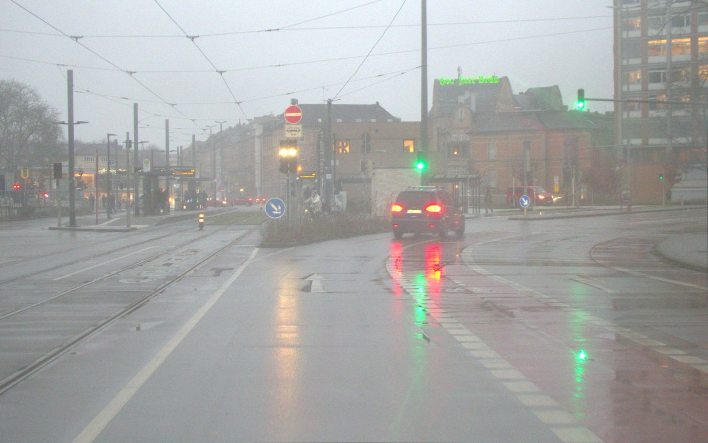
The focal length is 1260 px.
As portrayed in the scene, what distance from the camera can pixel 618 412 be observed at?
29.8 ft

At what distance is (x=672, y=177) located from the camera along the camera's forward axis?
23190 millimetres

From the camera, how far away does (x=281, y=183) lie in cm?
3709

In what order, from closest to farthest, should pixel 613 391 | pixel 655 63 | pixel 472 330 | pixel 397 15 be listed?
pixel 613 391 → pixel 472 330 → pixel 655 63 → pixel 397 15

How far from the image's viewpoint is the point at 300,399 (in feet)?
121

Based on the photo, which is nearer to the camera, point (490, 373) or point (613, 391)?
point (613, 391)

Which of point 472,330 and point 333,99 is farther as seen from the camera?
point 333,99

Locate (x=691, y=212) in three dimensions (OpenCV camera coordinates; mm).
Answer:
(6234, -87, 23167)

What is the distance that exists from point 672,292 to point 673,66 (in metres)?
4.09

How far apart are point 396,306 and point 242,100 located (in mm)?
9011

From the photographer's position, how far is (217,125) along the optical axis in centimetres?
3694

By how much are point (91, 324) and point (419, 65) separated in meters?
27.5

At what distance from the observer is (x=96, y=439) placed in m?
7.92

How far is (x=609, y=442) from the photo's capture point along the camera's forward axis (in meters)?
7.98

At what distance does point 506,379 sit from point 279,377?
87.3ft

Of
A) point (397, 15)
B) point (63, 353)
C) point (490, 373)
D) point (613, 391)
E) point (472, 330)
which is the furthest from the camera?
point (397, 15)

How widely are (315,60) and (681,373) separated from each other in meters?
31.2

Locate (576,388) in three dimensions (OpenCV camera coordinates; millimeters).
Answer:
(1797, 1363, 10120)

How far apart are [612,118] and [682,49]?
1741 mm

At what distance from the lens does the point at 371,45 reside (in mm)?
41193

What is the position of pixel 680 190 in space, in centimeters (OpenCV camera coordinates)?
(603, -49, 2316)

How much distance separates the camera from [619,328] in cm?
1461

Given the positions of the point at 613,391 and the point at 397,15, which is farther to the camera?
the point at 397,15
